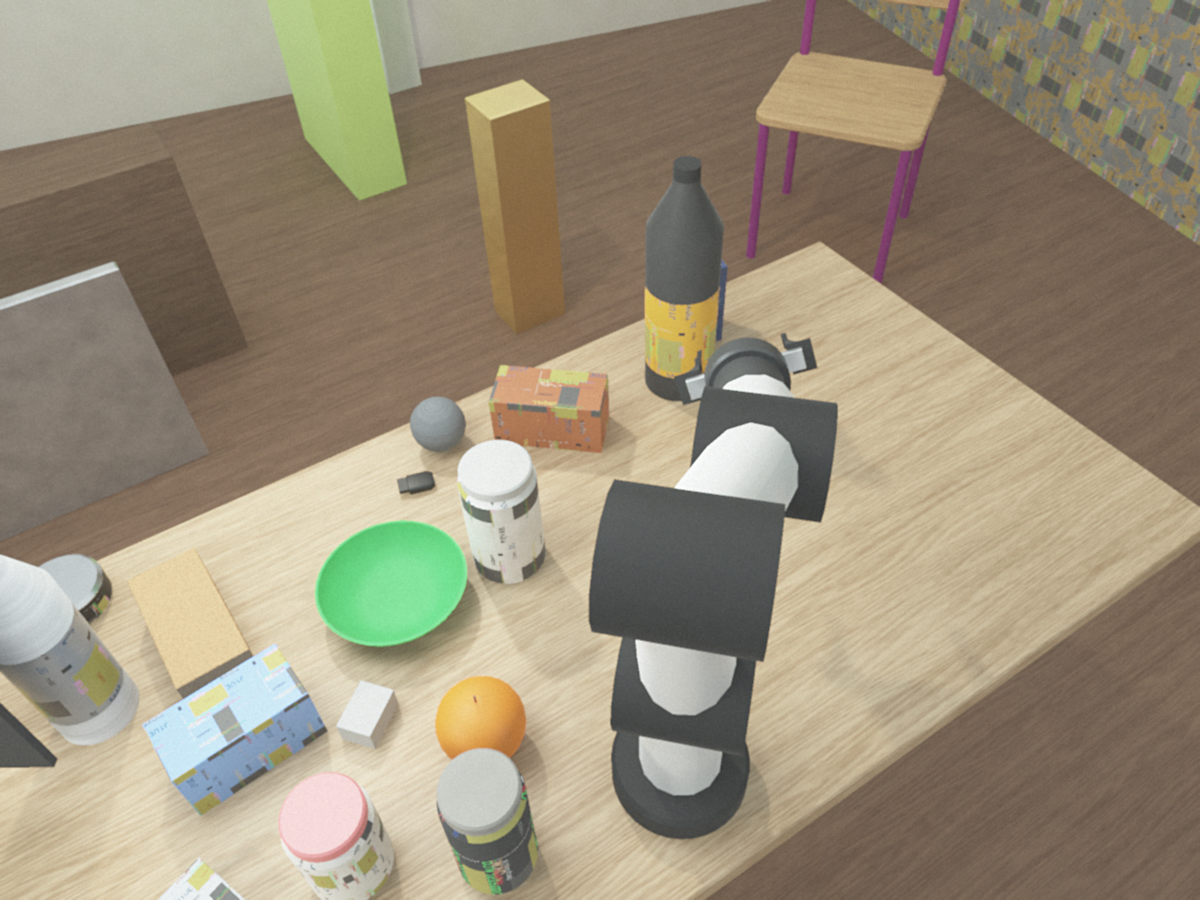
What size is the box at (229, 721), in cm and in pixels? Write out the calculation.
Actual size ≈ 9.7 cm
Edges: (206, 686), (263, 773)
Apparent size = sqrt((263 - 206)^2 + (773 - 686)^2) = 104 px
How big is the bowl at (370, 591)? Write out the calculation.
Actual size ≈ 15.7 cm
Edges: (319, 612), (463, 554)
Apparent size = sqrt((463 - 319)^2 + (612 - 554)^2) = 155 px
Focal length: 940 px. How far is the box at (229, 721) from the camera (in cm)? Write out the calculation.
Distance = focal length * actual size / apparent size = 940 * 9.7 / 104 = 87.7 cm
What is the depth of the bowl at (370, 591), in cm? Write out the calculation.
Distance = focal length * actual size / apparent size = 940 * 15.7 / 155 = 95.2 cm
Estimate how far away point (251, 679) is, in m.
0.861
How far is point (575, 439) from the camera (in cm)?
113.0
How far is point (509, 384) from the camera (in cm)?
112.4
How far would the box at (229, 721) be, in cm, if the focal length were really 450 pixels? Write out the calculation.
Distance = focal length * actual size / apparent size = 450 * 9.7 / 104 = 42.0 cm
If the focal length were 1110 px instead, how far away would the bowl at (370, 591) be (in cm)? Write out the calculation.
Distance = focal length * actual size / apparent size = 1110 * 15.7 / 155 = 112.4 cm
